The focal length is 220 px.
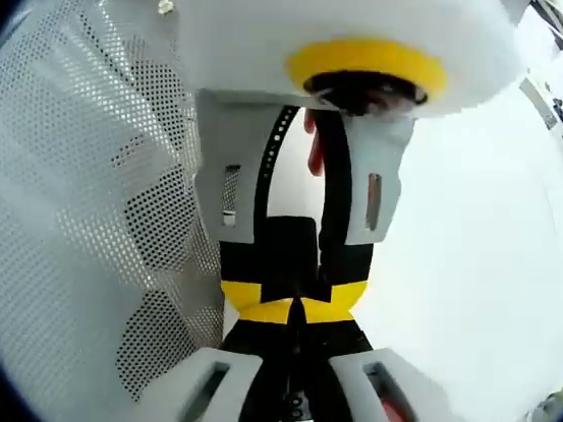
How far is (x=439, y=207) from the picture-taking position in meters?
0.165

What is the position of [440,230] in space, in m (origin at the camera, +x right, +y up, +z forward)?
(0.144, -0.019, 0.157)

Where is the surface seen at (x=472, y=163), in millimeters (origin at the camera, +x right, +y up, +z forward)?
(241, 59, 186)

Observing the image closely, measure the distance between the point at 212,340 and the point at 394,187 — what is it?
0.493 ft

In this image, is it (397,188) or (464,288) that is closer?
(397,188)

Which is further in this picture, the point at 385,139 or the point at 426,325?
the point at 426,325

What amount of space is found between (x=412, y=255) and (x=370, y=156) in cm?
12.2

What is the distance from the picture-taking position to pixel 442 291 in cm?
13.6

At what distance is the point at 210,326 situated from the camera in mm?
132

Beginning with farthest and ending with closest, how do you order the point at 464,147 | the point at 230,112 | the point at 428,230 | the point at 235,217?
the point at 464,147 > the point at 428,230 > the point at 235,217 > the point at 230,112

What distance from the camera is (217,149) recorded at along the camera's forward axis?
6.9 centimetres

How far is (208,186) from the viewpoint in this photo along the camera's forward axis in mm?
75

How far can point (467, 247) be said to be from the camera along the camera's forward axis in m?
0.149

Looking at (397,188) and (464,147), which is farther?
(464,147)

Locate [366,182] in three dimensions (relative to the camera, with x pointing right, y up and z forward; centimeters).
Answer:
(3.2, 1.1, 7.7)

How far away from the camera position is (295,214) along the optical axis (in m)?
0.164

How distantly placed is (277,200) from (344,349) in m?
0.123

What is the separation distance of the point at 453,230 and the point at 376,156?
15.8 centimetres

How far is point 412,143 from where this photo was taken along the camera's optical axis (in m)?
0.192

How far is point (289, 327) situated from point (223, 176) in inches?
2.57

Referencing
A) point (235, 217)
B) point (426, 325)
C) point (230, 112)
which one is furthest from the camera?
point (426, 325)

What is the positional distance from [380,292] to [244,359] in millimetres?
120

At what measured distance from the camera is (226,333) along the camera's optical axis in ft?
0.437
